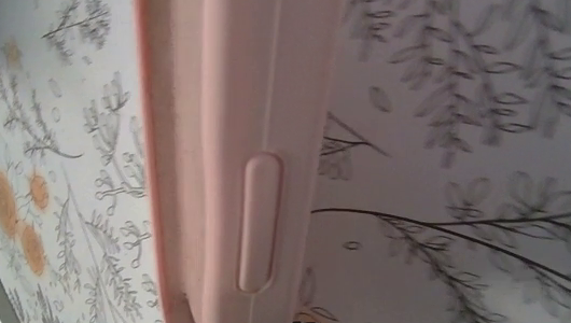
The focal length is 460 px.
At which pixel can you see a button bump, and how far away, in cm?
[259, 221], 4.8 cm

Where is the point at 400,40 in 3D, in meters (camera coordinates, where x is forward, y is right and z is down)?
(0.094, 0.022, -0.024)

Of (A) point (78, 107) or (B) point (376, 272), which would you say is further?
(A) point (78, 107)

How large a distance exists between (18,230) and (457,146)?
9.74 inches

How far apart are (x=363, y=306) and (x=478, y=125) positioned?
0.05m

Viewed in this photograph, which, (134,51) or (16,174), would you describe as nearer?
(134,51)

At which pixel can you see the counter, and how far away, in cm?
(534, 140), 8.1 cm

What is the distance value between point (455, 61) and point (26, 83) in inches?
7.83

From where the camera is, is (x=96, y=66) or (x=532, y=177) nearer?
(x=532, y=177)

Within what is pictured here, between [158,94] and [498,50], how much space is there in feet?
0.31

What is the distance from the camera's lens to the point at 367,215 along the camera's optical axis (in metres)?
0.10

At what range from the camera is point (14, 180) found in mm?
242

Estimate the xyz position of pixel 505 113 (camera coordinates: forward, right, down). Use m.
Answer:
(0.083, 0.038, -0.008)

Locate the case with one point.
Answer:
[254, 87]

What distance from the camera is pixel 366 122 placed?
0.10 meters

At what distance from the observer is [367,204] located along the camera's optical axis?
103 millimetres

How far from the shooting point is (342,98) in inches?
4.09

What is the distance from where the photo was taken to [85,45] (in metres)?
0.17

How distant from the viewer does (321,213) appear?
11.2 cm

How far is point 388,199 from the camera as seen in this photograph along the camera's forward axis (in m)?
0.10
